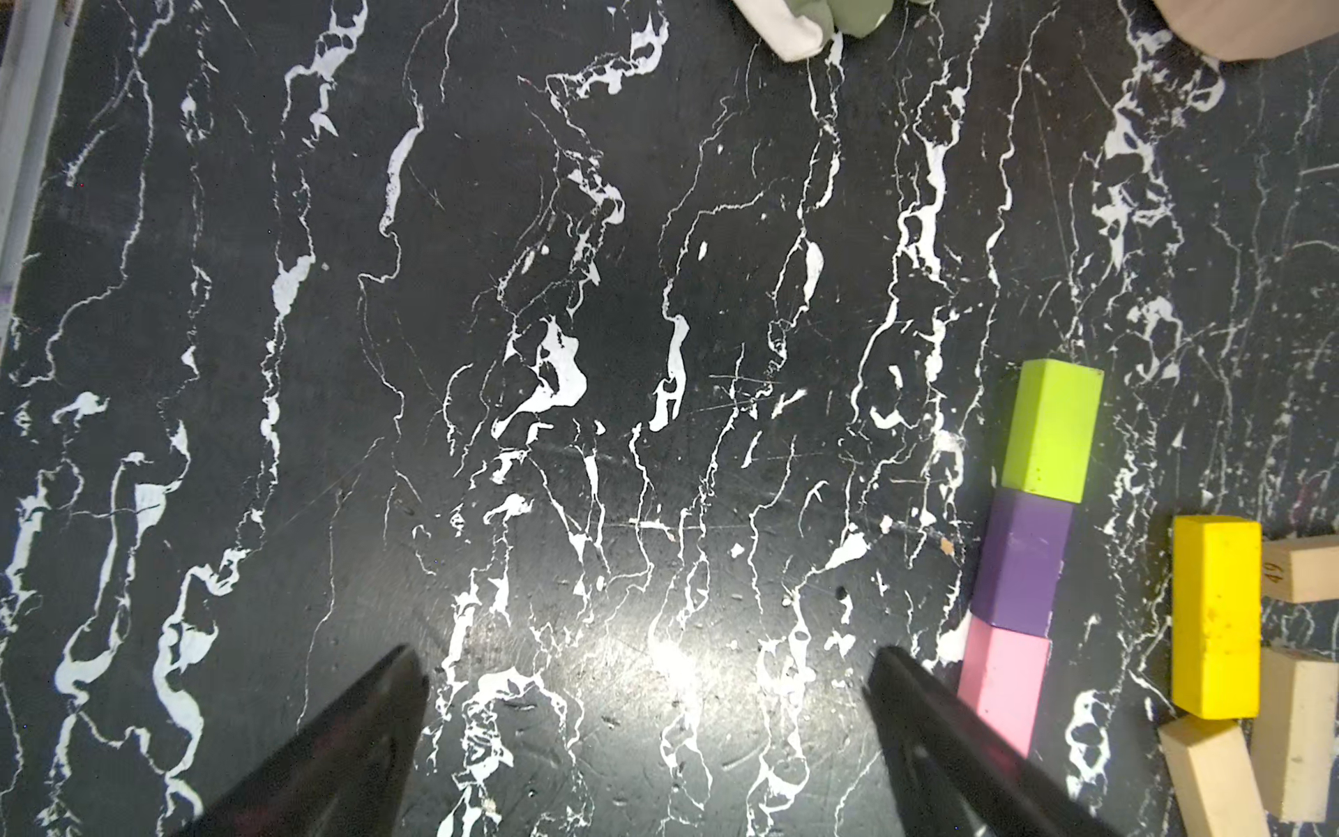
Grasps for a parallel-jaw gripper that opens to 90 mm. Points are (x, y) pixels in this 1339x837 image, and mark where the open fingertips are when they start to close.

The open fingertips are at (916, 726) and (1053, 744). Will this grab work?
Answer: No

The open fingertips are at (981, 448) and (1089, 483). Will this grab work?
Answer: Yes

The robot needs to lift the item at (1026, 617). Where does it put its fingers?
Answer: [[951, 510], [1083, 548]]

